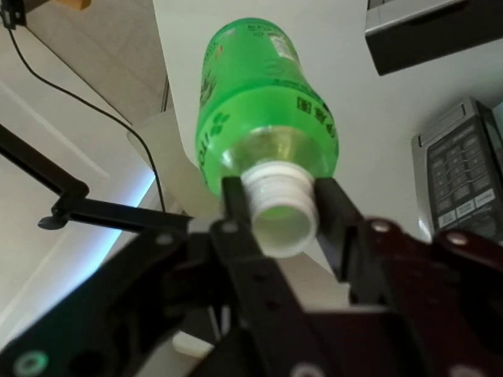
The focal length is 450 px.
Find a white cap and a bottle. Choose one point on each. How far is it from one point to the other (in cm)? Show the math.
White cap: at (276, 182), depth ~ 16.9 cm
Bottle: at (265, 124), depth ~ 19.1 cm
Offset in the image plane ~ 2.4 cm
Depth offset = 19.1 - 16.9 = 2.2 cm
Total distance = sqrt(offset in the image plane**2 + depth offset**2) = sqrt(2.4**2 + 2.2**2) = 3.3 cm
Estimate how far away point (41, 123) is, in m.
1.540
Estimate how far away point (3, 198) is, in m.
1.409
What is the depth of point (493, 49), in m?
0.526
